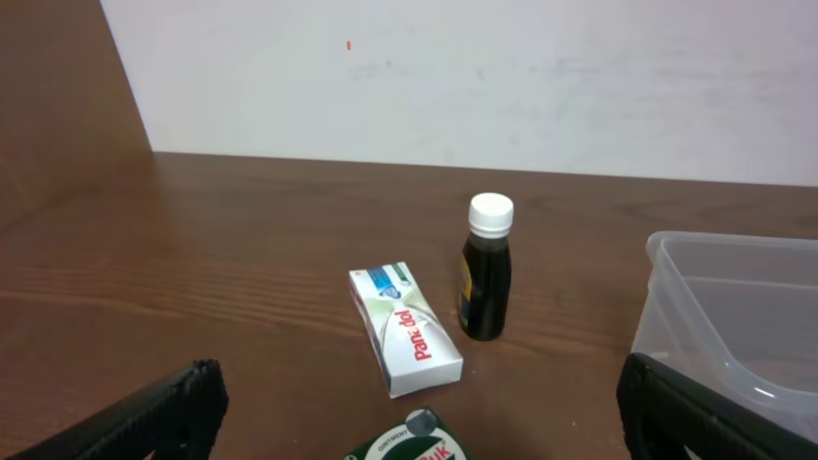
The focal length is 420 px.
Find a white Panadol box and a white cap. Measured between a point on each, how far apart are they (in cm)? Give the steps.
White Panadol box: at (416, 352), depth ≈ 27.6 cm
White cap: at (492, 206), depth ≈ 27.6 cm
Offset in the image plane ≈ 10.9 cm
Depth offset = 27.6 - 27.6 = 0.0 cm
Distance = √(offset in the image plane² + depth offset²) = √(10.9² + 0.0²) = 10.9 cm
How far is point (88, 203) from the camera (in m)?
0.52
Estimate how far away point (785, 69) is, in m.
0.47
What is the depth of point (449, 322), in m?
0.34
